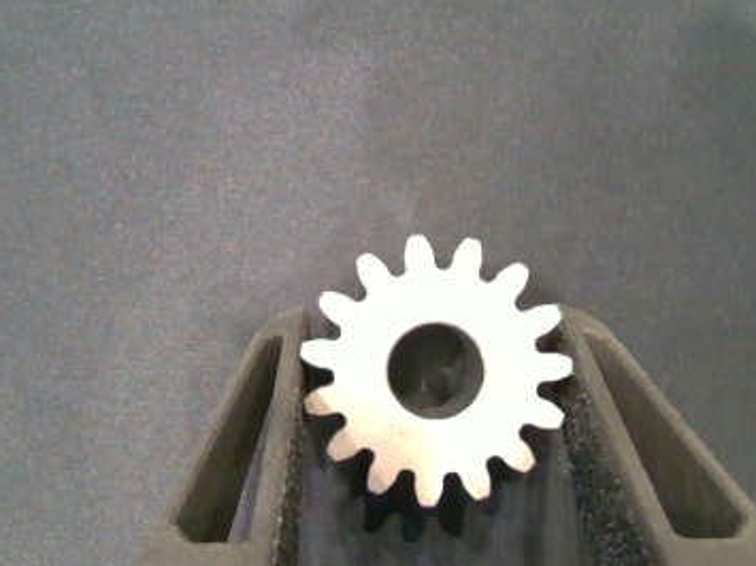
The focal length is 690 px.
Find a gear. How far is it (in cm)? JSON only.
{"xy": [435, 362], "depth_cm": 12.4}
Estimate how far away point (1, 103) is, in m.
0.13
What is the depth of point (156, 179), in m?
0.13
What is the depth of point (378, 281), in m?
0.11
